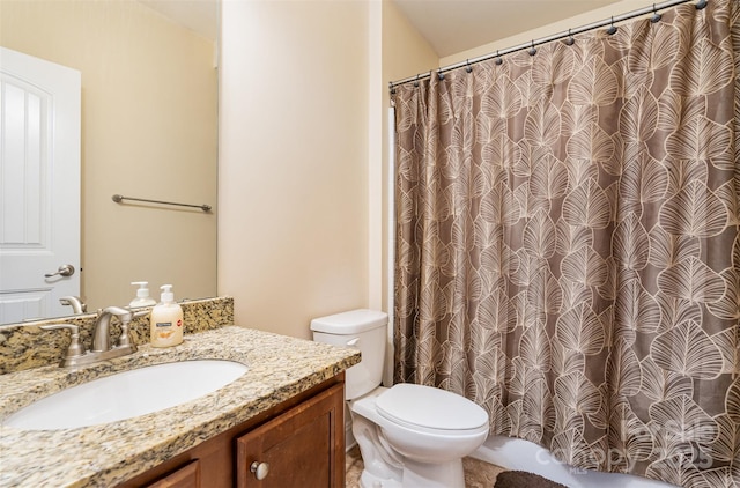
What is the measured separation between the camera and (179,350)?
2.85 ft

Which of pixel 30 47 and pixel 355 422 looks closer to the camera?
pixel 30 47

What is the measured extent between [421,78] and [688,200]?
132 centimetres

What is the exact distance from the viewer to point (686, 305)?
1267 mm

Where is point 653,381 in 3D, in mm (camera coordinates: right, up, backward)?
(1120, -541, -1323)

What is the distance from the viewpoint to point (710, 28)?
1.25 m

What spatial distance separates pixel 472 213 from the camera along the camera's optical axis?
5.54 feet

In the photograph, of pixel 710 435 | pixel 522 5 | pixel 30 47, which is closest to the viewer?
pixel 30 47

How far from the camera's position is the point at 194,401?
59 centimetres

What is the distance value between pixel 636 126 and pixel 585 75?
30 centimetres

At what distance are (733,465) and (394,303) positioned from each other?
1.45m

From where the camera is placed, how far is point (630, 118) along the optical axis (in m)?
1.38

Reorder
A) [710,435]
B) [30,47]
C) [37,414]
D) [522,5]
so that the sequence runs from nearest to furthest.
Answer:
[37,414] < [30,47] < [710,435] < [522,5]

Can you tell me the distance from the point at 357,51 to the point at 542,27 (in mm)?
1353

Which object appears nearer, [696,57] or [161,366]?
[161,366]

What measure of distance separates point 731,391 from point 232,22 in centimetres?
221

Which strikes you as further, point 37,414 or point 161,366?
point 161,366

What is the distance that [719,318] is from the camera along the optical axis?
3.98ft

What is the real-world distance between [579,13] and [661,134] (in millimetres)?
1295

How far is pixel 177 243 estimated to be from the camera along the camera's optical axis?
1.06 metres

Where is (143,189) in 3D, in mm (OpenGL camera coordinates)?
(-660, 160, -979)

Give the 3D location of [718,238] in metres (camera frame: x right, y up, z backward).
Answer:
(1.27, 0.02, -1.22)

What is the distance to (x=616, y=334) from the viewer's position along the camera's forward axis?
1.40 m
